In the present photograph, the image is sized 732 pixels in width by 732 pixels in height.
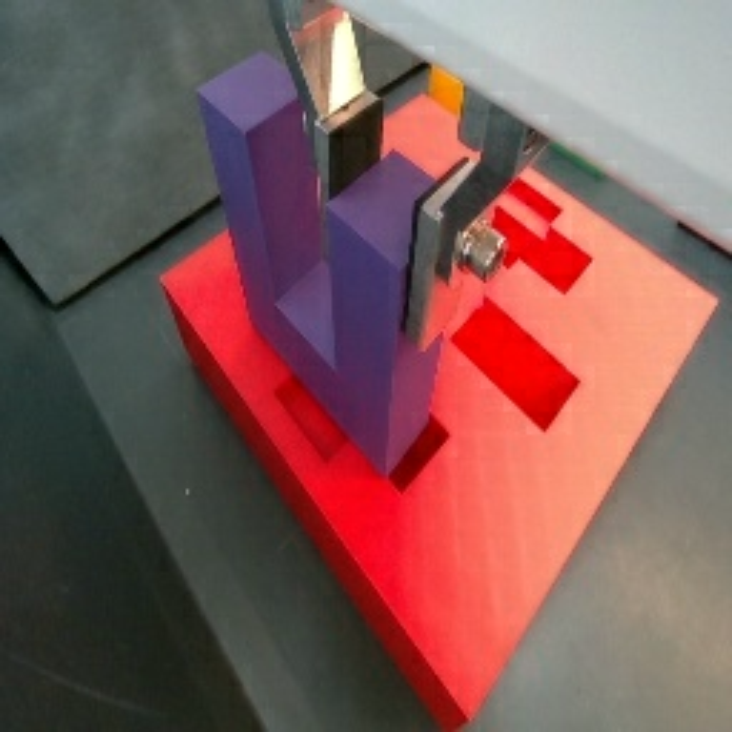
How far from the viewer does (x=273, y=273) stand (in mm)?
202

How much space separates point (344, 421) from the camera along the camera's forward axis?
20.7 cm

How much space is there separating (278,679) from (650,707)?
0.572ft

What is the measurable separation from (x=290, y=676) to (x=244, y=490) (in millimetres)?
80

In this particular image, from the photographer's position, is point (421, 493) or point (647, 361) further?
point (647, 361)

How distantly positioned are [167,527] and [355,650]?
0.115 m

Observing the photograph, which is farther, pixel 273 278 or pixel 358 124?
pixel 273 278

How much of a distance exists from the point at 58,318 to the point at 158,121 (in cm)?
13.4

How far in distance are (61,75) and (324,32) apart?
286 mm

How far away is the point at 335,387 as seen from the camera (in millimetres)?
199

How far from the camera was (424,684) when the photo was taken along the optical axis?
0.613ft

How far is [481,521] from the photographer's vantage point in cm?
19.3

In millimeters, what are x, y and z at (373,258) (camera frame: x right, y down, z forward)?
(5, -25, 134)

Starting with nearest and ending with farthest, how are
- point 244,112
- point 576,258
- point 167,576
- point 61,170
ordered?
point 244,112
point 167,576
point 576,258
point 61,170

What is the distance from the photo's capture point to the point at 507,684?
8.32 inches

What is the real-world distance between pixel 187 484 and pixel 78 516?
75 millimetres

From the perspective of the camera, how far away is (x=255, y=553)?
0.787ft

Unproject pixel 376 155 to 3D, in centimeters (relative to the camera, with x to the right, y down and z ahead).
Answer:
(0.6, -5.3, 14.8)

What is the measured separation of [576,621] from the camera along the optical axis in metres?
0.224

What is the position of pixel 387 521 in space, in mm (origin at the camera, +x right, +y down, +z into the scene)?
(13, 49, 193)

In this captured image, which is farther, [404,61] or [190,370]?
[404,61]

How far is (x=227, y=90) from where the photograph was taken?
6.62 inches

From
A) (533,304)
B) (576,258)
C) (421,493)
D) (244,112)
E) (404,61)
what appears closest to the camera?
(244,112)
